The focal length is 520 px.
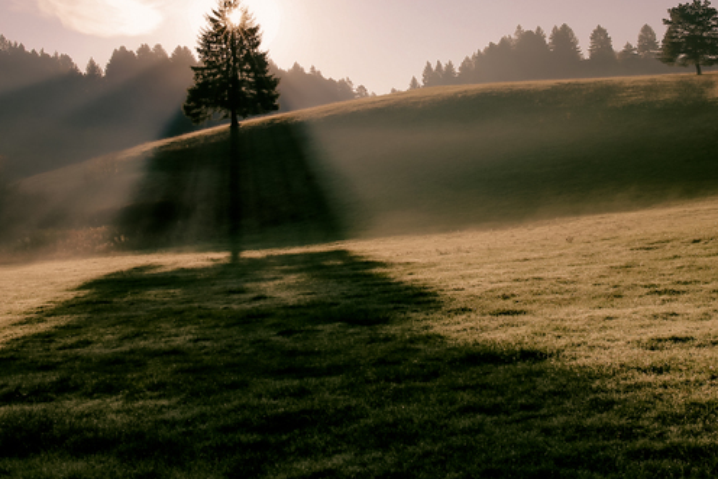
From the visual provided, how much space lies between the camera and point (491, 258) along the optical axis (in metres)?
21.2

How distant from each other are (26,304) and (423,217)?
84.2 feet

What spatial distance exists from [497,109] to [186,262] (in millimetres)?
45032

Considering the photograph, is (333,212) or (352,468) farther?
(333,212)

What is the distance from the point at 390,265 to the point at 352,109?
175ft

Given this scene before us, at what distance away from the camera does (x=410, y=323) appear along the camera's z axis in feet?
42.3

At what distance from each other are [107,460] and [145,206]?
4673cm

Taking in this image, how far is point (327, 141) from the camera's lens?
61.8 metres

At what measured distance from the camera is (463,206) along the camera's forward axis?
1558 inches

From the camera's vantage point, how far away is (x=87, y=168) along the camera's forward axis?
6216 centimetres

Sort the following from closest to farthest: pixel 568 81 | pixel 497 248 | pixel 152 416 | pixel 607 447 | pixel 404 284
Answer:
pixel 607 447 → pixel 152 416 → pixel 404 284 → pixel 497 248 → pixel 568 81

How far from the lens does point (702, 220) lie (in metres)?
22.8

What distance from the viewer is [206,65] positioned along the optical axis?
190 feet

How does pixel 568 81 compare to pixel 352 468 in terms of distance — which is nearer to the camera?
pixel 352 468

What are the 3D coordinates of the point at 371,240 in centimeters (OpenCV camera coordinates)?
(86, 1, 3368)

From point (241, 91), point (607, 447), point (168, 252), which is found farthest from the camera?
point (241, 91)

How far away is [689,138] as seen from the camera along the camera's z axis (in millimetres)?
42830

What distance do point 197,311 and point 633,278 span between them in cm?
1306

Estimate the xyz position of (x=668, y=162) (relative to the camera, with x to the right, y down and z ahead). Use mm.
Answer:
(24416, -6050, 38911)

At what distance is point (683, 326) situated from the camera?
10.3m

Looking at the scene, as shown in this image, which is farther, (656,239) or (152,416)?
(656,239)

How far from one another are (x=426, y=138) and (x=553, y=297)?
1782 inches

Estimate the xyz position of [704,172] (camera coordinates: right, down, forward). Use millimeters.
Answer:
(24946, -4796, 35462)
